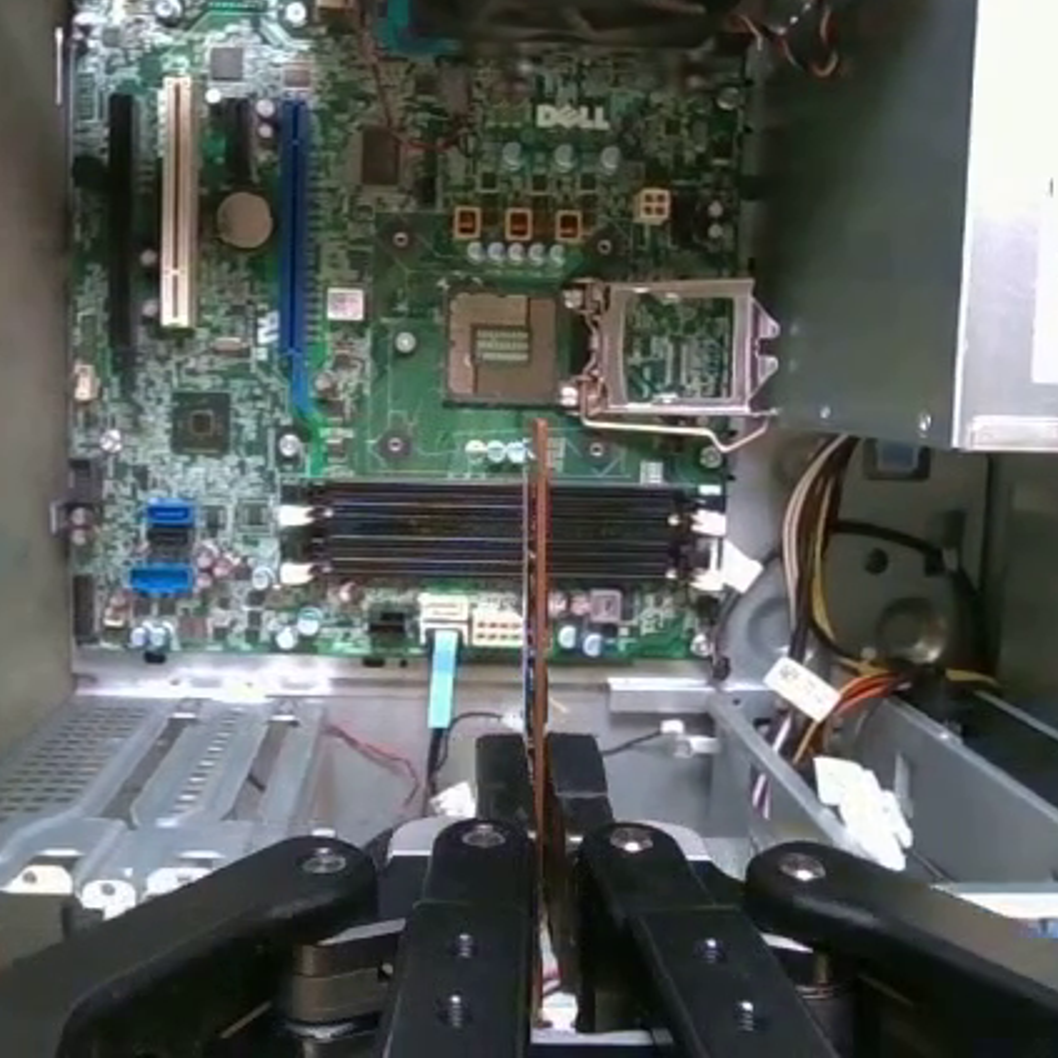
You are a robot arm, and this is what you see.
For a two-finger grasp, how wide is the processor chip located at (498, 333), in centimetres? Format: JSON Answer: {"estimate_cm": 4}
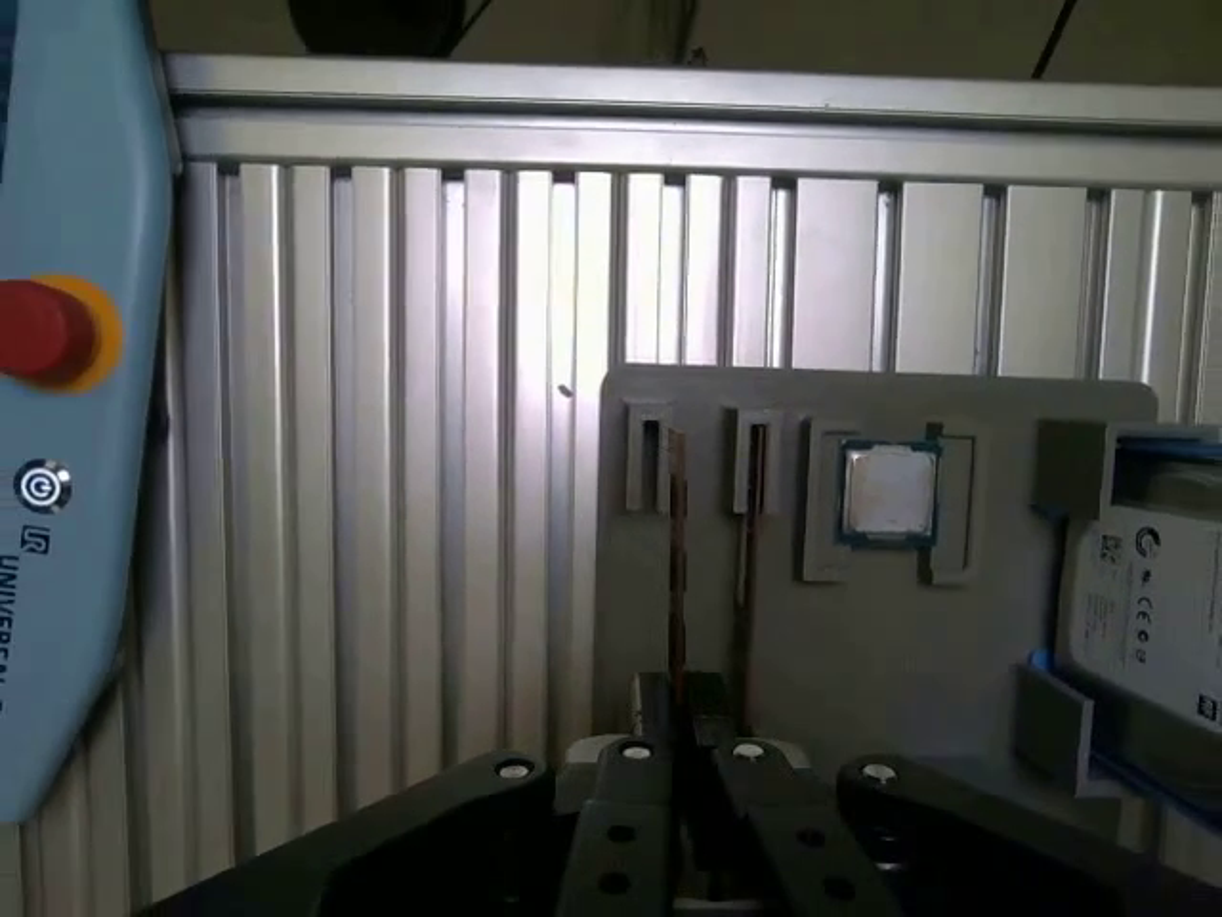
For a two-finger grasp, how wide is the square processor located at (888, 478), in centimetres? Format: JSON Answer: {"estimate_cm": 3}
